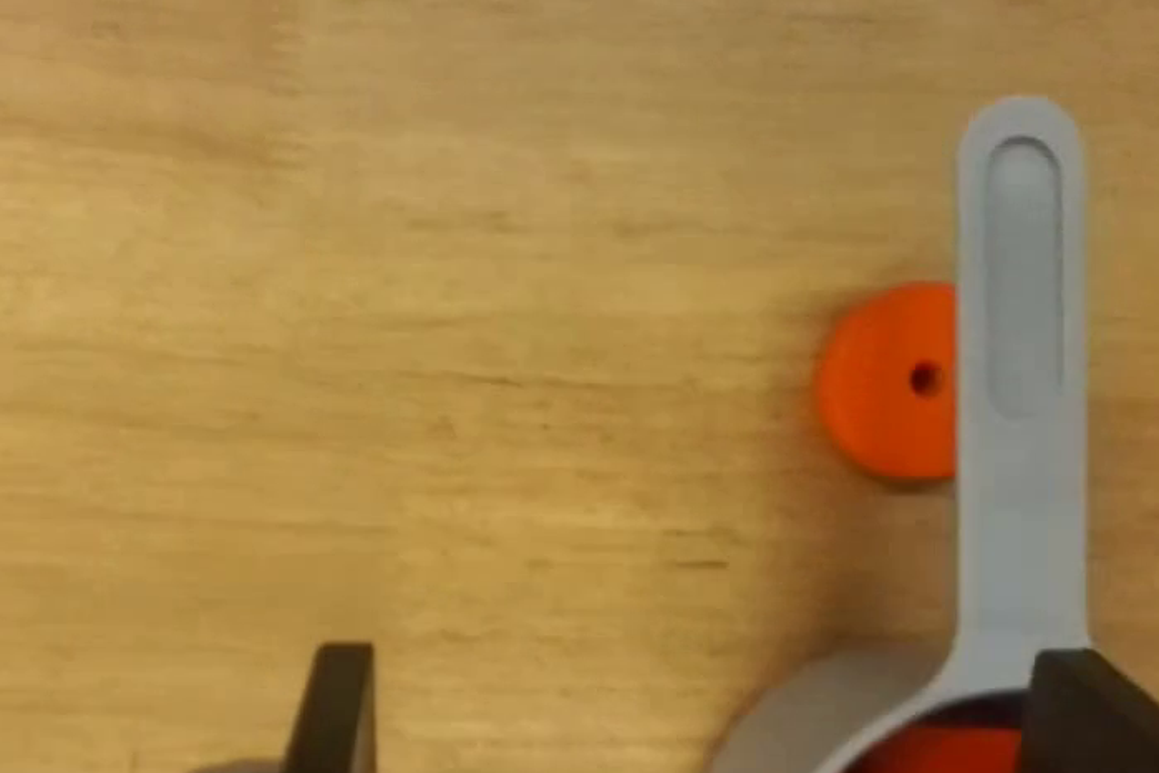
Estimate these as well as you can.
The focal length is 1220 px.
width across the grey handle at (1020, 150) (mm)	19
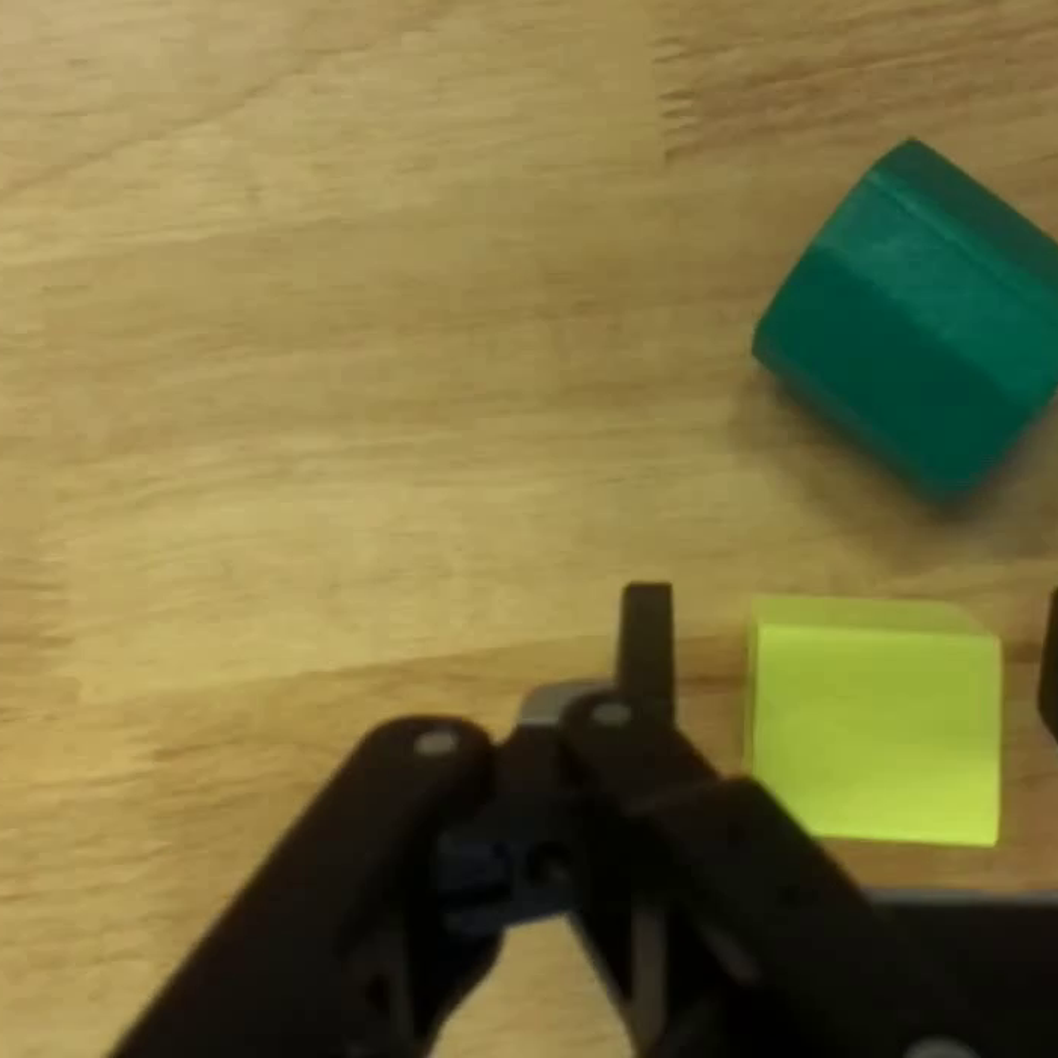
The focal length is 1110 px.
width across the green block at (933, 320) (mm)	37
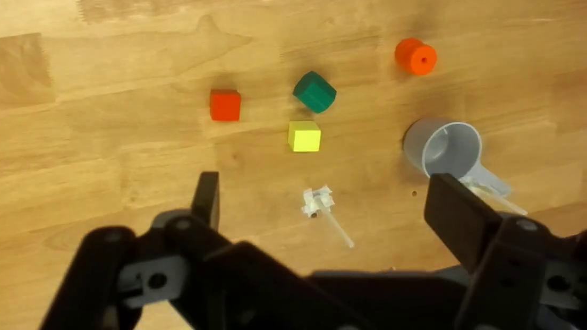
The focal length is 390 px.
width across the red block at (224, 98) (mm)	35
